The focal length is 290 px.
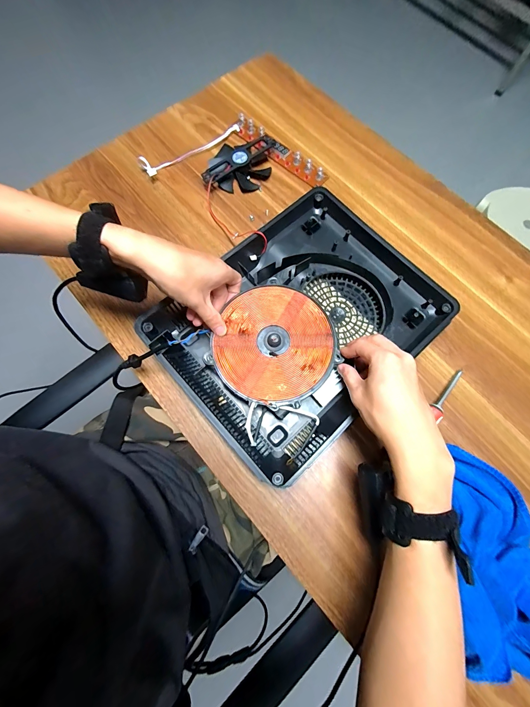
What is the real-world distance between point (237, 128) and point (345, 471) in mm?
601

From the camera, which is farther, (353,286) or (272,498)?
(353,286)

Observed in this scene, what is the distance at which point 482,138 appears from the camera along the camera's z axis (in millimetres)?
1885

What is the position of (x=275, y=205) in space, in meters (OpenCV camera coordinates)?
(0.018, -0.254, 0.497)

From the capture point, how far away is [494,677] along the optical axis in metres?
0.28

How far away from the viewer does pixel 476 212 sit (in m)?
0.50

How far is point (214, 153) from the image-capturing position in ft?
1.72

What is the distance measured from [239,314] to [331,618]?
374 mm

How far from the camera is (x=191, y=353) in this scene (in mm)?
411

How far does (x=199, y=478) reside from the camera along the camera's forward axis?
52.3 centimetres

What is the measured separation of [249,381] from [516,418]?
37.7 cm

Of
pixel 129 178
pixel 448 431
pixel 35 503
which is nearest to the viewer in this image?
pixel 35 503

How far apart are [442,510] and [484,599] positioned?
4.89 inches

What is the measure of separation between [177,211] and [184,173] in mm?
80

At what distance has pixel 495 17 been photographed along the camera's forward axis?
5.124 ft

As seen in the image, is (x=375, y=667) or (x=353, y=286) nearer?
(x=375, y=667)

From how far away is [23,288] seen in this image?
1.759ft

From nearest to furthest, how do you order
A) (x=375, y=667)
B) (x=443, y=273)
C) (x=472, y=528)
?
(x=375, y=667)
(x=472, y=528)
(x=443, y=273)

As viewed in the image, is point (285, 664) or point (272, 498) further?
point (285, 664)

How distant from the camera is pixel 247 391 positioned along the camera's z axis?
358 mm

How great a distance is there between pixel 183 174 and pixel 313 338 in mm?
384

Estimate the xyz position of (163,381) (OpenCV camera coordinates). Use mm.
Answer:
(-140, 38, 415)

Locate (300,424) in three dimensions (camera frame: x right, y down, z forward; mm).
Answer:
(46, 91, 383)
